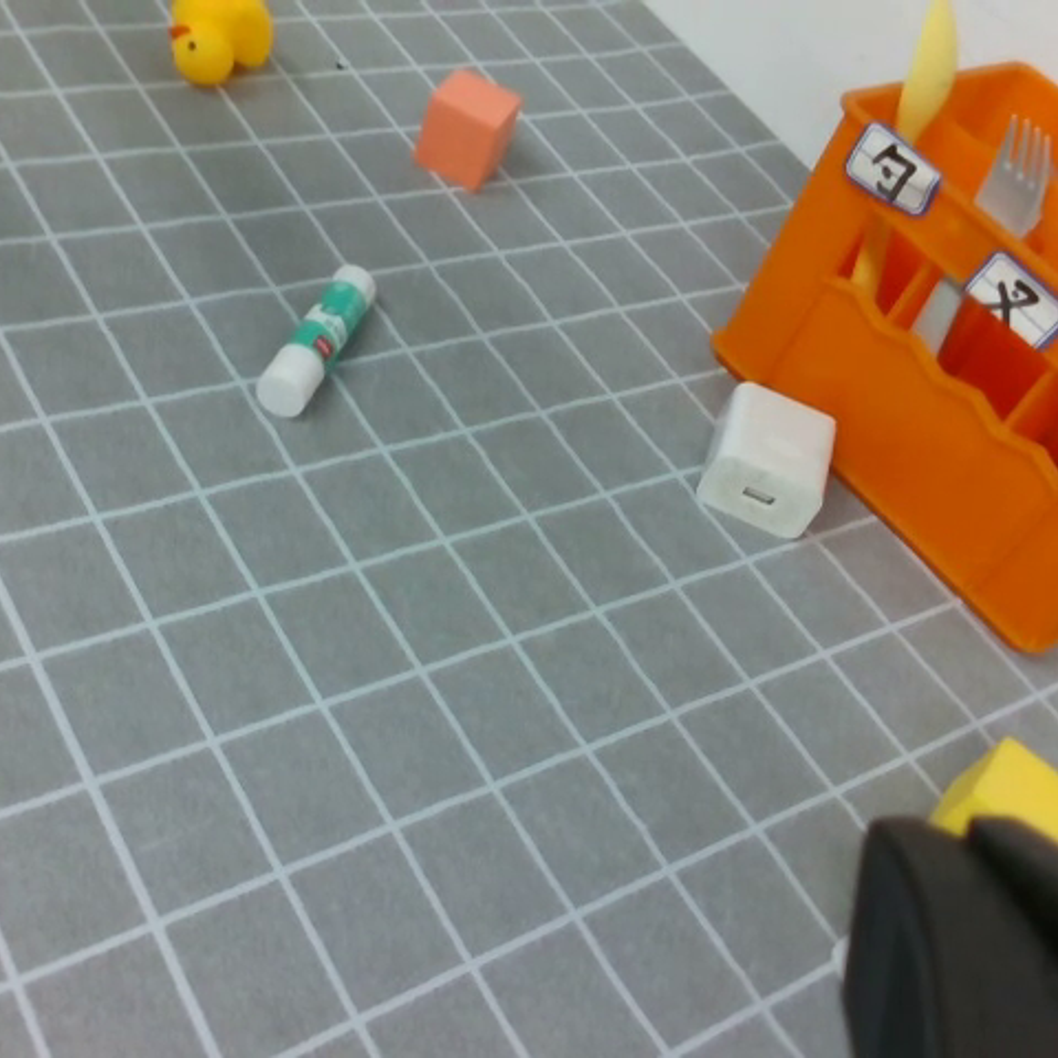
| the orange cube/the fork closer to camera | the fork |
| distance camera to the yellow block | 46.4 cm |
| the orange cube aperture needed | 4.0 cm |
